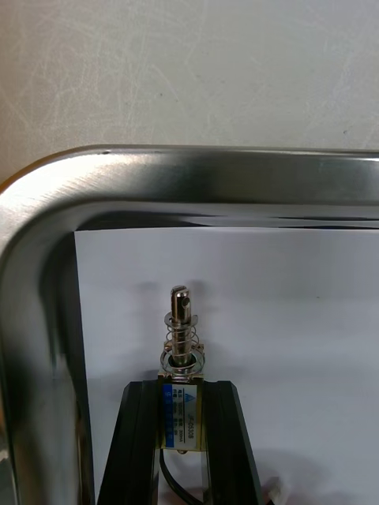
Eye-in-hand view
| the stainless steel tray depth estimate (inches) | 3.7 |
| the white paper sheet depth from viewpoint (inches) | 4.3 |
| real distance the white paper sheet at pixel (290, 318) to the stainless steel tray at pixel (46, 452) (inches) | 3.5 |
